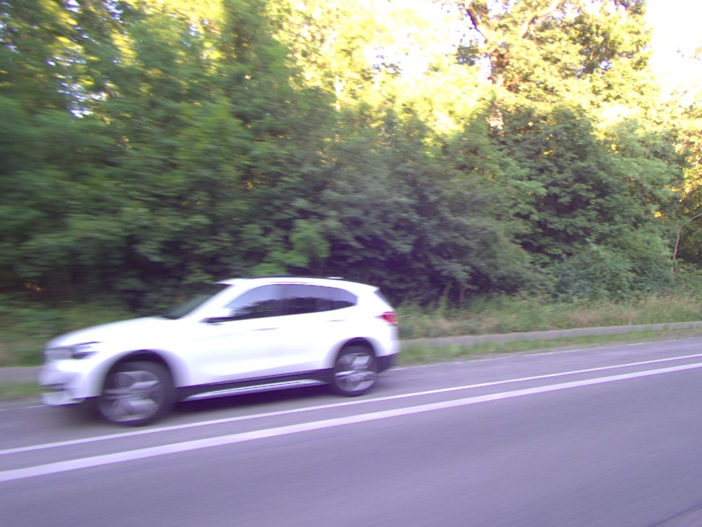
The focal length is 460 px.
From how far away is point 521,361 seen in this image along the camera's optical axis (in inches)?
342

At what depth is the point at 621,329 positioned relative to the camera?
15.0m

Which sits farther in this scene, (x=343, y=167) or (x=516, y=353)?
(x=343, y=167)

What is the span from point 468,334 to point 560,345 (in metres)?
2.26

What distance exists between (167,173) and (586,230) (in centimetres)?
2021

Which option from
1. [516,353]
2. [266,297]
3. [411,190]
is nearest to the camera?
[266,297]

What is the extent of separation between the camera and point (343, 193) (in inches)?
495

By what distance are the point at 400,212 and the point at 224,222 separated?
528cm

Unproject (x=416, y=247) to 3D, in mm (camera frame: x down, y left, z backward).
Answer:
(-514, -2266, -15696)

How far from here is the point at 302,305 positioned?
234 inches

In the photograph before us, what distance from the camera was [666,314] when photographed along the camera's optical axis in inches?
788

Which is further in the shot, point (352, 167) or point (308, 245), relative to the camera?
point (352, 167)

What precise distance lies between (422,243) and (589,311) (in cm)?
782

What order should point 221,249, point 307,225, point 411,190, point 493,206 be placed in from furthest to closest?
1. point 493,206
2. point 411,190
3. point 221,249
4. point 307,225

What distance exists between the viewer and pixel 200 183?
11.4 m

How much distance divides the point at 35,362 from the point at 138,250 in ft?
9.16

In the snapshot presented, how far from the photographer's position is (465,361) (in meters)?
8.72

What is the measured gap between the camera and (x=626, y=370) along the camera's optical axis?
7.57m

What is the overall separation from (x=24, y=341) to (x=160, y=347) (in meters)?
6.23

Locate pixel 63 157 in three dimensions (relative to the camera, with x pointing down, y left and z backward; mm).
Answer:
(-3287, 9276, -15471)

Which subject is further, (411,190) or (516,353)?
(411,190)

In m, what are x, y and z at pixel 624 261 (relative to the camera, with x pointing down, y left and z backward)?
(-0.09, -12.49, -20.26)

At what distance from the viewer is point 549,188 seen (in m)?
20.8
